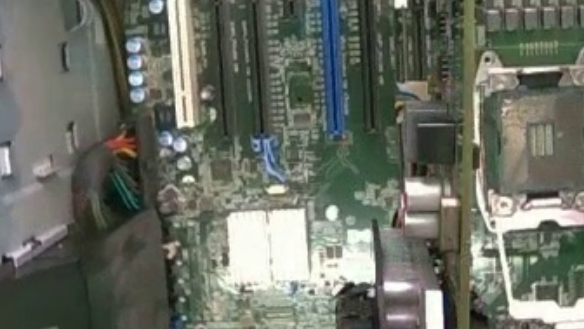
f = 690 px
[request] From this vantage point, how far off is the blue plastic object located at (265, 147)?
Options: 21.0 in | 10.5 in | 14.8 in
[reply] 14.8 in
